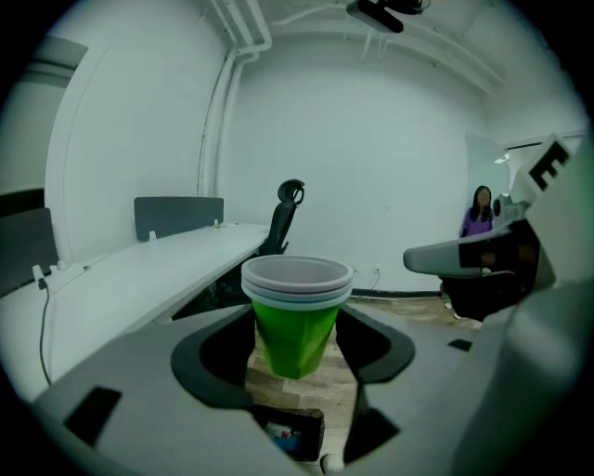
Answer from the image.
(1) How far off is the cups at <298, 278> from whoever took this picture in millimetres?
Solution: 104 millimetres
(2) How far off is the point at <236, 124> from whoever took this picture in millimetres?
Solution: 1218 millimetres
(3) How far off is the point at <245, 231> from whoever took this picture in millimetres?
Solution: 1086 millimetres
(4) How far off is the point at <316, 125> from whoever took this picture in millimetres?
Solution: 1190 millimetres
